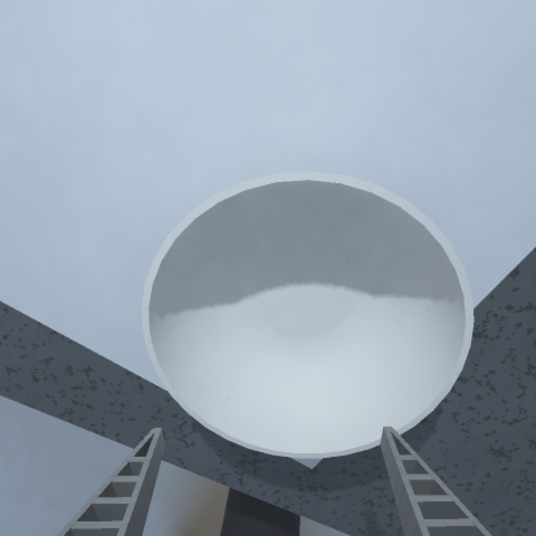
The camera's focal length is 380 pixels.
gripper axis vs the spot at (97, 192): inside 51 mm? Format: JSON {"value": false}
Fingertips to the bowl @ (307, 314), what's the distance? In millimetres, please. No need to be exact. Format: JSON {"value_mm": 84}
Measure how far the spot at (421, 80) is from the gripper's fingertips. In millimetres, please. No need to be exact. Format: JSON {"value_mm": 148}
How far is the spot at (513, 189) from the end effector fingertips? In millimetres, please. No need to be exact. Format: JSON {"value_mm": 148}
